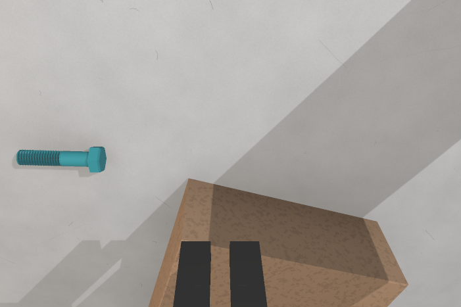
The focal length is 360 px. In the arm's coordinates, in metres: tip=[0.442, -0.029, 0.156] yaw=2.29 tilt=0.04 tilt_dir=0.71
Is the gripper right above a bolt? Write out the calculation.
Bolt: pixel (65, 158)
Going straight down, the gripper lands at: (220, 131)
Error right in the image ≈ -0.096 m
Error up in the image ≈ -0.012 m
Image right, in the arm's axes = (cos(yaw), sin(yaw)) = (cos(2.29), sin(2.29)) = (-0.659, 0.752)
Image up, in the arm's axes = (-sin(yaw), cos(yaw)) = (-0.752, -0.659)
Move = error right · image right + error up · image up = -0.096 · (-0.659, 0.752) + (-0.012) · (-0.752, -0.659) = (0.072, -0.064) m
New position = tip + move = (0.442, -0.029) + (0.072, -0.064) = (0.514, -0.093) m
Distance to move = √(0.072² + (-0.064)²) = 0.096 m
Lined up (within 0.02 m)? 0.096 ≥ 0.02, so no
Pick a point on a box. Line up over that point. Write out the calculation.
Box: pixel (293, 252)
Going straight down, the gripper lands at: (220, 131)
Error right in the image ≈ 0.044 m
Error up in the image ≈ -0.056 m
Image right, in the arm's axes = (cos(yaw), sin(yaw)) = (cos(2.29), sin(2.29)) = (-0.659, 0.752)
Image up, in the arm's axes = (-sin(yaw), cos(yaw)) = (-0.752, -0.659)
Move = error right · image right + error up · image up = 0.044 · (-0.659, 0.752) + (-0.056) · (-0.752, -0.659) = (0.013, 0.070) m
New position = tip + move = (0.442, -0.029) + (0.013, 0.070) = (0.455, 0.041) m
Distance to move = √(0.013² + 0.070²) = 0.071 m
Lined up already (within 0.02 m)? 0.071 ≥ 0.02, so no
